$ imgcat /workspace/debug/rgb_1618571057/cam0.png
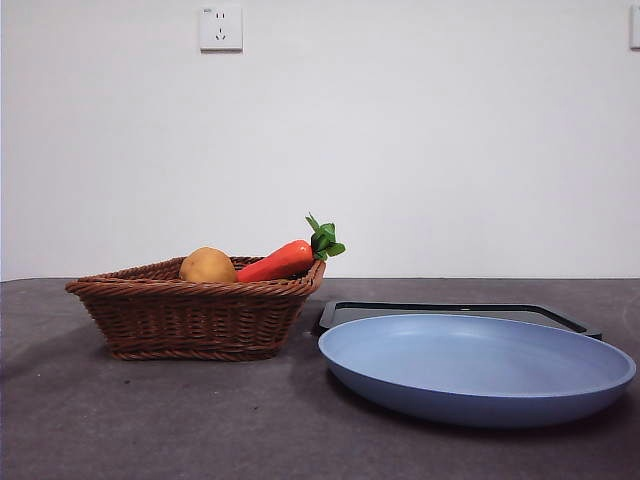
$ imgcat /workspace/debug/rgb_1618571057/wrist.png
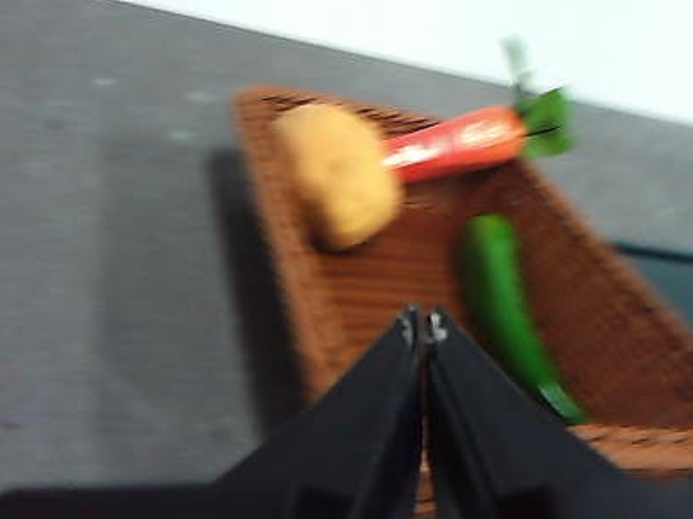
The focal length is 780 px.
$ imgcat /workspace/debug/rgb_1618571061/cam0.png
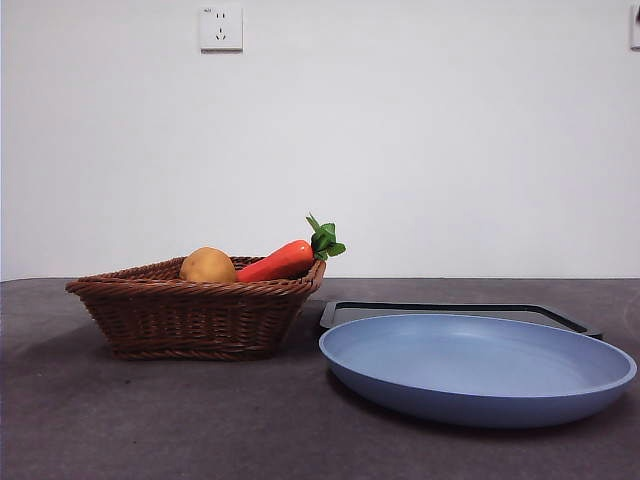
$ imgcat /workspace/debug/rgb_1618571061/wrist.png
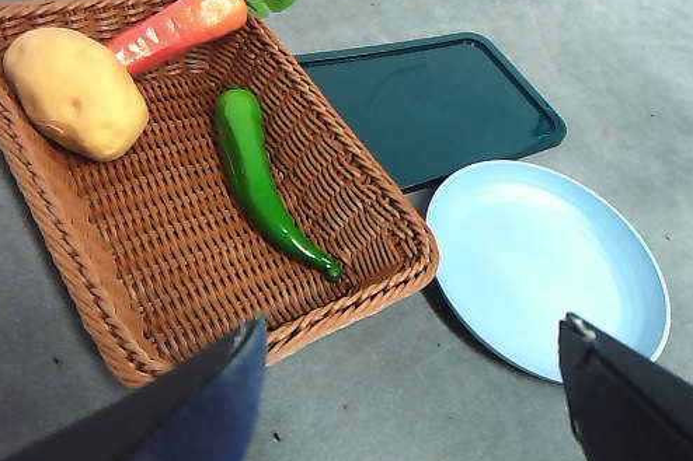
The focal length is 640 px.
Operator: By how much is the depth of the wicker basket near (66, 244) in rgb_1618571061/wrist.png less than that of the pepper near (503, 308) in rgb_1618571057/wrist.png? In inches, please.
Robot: 3
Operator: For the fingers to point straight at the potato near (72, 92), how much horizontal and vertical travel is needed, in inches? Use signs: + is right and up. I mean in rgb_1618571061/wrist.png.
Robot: -8, +0
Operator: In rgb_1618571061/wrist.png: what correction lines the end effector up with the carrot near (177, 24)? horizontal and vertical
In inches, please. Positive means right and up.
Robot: -6, +1
